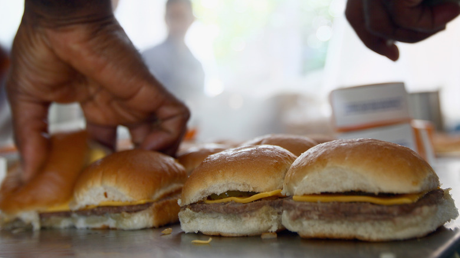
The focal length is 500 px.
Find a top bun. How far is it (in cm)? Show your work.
Location: (359, 169)
Opposite edges: (287, 172), (432, 169)
Size in the image = √((432 − 287)² + (172 − 169)²) = 145 px
Actual size ≈ 6.3 cm
Depth = focal length × actual size / size in the image = 500 × 6.3 / 145 = 21.7 cm
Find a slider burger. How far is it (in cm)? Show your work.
Location: (364, 193)
Opposite edges: (283, 188), (451, 198)
Size in the image = √((451 − 283)² + (198 − 188)²) = 168 px
Actual size ≈ 7.2 cm
Depth = focal length × actual size / size in the image = 500 × 7.2 / 168 = 21.4 cm
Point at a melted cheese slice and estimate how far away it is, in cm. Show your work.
Location: (361, 199)
Opposite edges: (292, 198), (421, 197)
Size in the image = √((421 − 292)² + (198 − 197)²) = 129 px
Actual size ≈ 5.4 cm
Depth = focal length × actual size / size in the image = 500 × 5.4 / 129 = 20.9 cm
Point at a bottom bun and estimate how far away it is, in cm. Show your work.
Location: (376, 225)
Opposite edges: (288, 229), (457, 214)
Size in the image = √((457 − 288)² + (229 − 214)²) = 170 px
Actual size ≈ 7.2 cm
Depth = focal length × actual size / size in the image = 500 × 7.2 / 170 = 21.2 cm
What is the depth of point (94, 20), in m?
0.281
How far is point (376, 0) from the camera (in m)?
0.281
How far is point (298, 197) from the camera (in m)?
0.228
